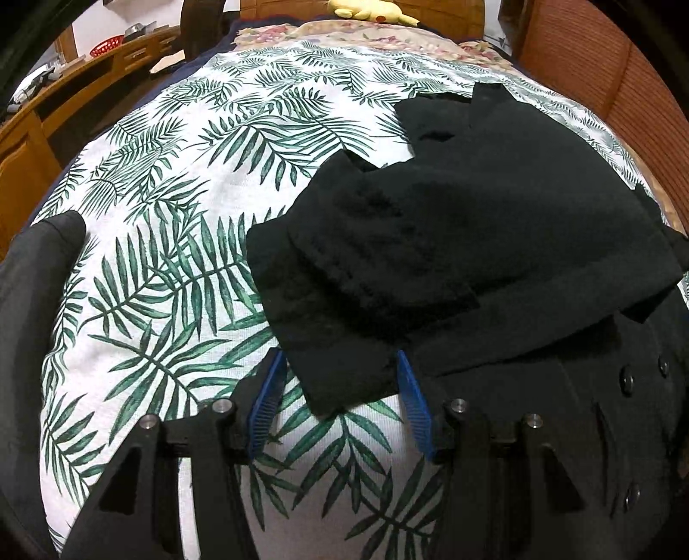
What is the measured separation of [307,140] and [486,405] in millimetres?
226

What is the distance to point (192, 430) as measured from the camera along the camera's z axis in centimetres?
5.8

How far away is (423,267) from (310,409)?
77 millimetres

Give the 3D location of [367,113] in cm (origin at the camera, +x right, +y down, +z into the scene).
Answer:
(2.8, -19.1, 24.5)

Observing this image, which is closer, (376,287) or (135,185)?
(376,287)

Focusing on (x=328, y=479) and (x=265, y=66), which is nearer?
(x=328, y=479)

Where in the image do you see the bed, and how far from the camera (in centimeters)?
(194, 181), 16.4 centimeters

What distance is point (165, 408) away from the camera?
0.097 m

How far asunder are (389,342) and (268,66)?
0.527 metres

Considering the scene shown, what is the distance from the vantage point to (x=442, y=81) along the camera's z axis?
36.9cm

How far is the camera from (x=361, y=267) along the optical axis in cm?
11.6

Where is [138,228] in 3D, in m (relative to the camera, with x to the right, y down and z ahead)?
(-0.143, -0.041, 0.142)

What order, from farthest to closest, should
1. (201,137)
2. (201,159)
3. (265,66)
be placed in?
(265,66)
(201,137)
(201,159)

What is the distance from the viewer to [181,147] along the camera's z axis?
205 mm

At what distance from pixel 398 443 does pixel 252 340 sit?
8.2 centimetres

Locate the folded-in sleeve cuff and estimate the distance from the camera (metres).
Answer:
[345,371], 0.104 metres

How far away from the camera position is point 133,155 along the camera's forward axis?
8.46 inches

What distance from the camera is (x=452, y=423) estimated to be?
0.216 ft

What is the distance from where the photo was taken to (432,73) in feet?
1.307
